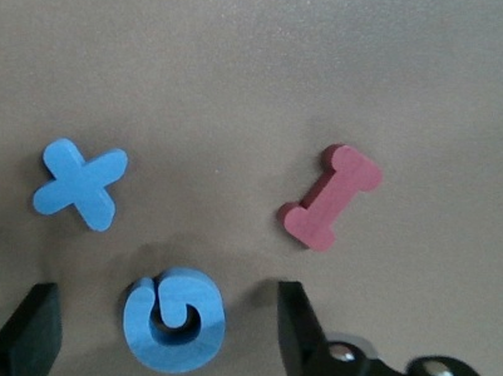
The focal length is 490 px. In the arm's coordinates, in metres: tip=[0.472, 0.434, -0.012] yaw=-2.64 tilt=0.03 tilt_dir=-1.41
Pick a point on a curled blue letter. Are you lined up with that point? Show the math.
Curled blue letter: at (174, 318)
Spot straight below the gripper: (167, 300)
Gap right in the picture ≈ 0.003 m
Gap up in the picture ≈ 0.001 m
Picture right, in the arm's axes = (cos(yaw), sin(yaw)) = (cos(-2.64), sin(-2.64)) = (-0.877, -0.481)
Picture up, in the arm's axes = (-sin(yaw), cos(yaw)) = (0.481, -0.877)
Move = gap right · picture right + gap up · picture up = 0.003 · (-0.877, -0.481) + 0.001 · (0.481, -0.877) = (-0.002, -0.002) m
New position = tip + move = (0.472, 0.434) + (-0.002, -0.002) = (0.470, 0.432) m
Distance to move = √((-0.002)² + (-0.002)²) = 0.003 m
Lined up (within 0.02 m)? 0.003 < 0.02, so yes
